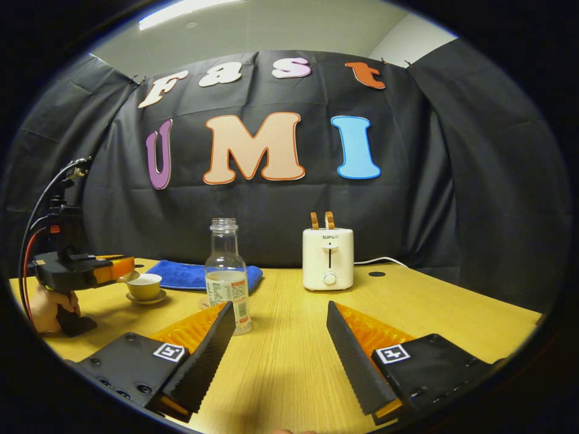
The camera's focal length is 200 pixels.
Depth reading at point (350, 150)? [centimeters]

64.8

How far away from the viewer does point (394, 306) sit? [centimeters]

30.6

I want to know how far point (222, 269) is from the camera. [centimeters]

24.3

